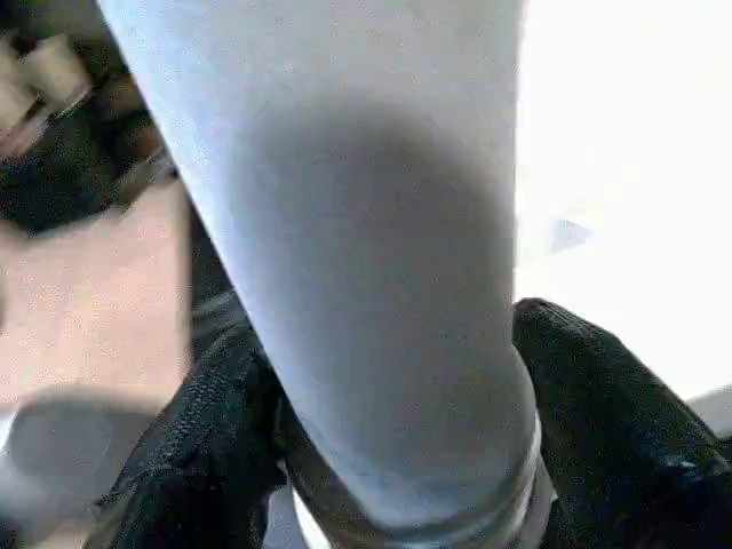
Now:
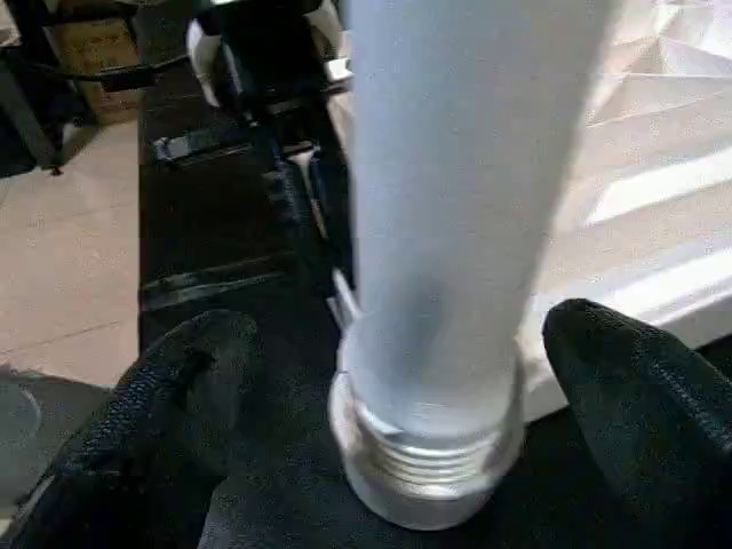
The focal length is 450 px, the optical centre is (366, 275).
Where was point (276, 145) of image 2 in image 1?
hidden
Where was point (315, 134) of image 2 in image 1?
hidden
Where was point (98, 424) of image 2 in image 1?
on the gripper
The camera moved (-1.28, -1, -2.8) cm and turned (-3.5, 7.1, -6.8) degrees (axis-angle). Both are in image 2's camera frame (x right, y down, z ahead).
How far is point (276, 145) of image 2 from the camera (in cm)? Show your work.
Same point in image 1: hidden, so can't triangulate
Depth ~ 19.2 cm
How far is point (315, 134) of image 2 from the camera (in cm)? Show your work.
Same point in image 1: hidden, so can't triangulate
Depth ~ 19.4 cm
